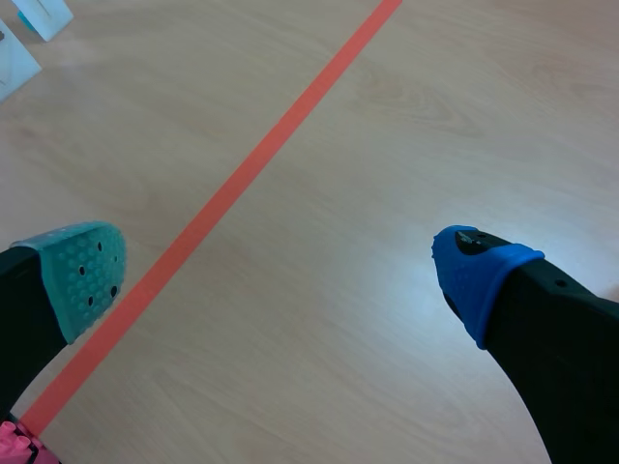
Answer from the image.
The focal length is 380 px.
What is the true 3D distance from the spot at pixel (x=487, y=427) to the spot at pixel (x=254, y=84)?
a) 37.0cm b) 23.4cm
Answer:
a
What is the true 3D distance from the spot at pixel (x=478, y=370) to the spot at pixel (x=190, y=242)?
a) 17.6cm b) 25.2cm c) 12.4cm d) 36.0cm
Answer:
b
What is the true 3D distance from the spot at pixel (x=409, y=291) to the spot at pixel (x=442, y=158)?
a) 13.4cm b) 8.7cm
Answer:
a
